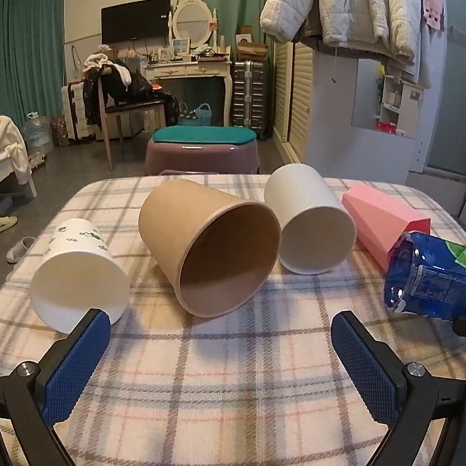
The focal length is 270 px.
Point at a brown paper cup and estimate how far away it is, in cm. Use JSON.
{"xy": [213, 251], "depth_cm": 24.3}
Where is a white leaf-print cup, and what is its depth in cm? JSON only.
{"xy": [79, 275], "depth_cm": 16.2}
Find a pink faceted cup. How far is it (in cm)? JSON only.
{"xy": [384, 223], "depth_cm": 21.6}
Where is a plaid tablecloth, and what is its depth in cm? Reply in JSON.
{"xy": [221, 374], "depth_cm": 15.8}
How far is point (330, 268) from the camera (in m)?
0.23
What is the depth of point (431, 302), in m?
0.15
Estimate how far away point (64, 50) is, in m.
2.13
